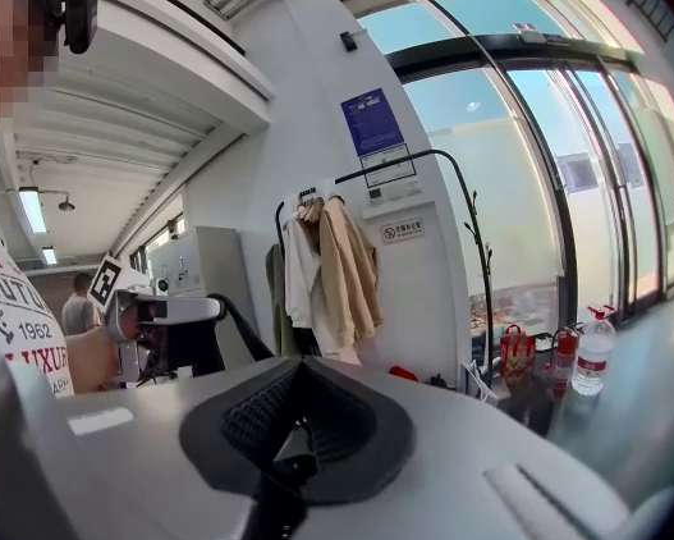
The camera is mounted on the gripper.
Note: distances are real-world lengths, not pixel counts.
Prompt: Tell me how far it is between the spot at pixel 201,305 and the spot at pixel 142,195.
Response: approximately 3.32 m

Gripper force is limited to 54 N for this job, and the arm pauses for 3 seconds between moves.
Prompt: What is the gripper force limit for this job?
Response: 54 N

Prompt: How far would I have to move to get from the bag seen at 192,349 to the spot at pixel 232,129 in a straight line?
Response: approximately 1.97 m

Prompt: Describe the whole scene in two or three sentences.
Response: A grey surface with a black, textured piece on it fills the foreground, and a person in a white printed shirt is at the left edge beside a device with a black-and-white square marker. Behind them, jackets hang on a black rack near a white wall with a blue poster, and another person stands further back. On the right, tall dark-framed windows let in light above a red bag, a fire extinguisher and a large clear bottle.

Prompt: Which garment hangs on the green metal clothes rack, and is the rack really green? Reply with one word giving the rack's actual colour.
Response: Black

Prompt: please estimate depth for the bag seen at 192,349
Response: approximately 0.20 m

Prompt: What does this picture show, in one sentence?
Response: It is a wide-angle view from a gripper camera of a bright indoor room with a clothes rack against a white wall, tall glass panels and a person partly visible on the left.

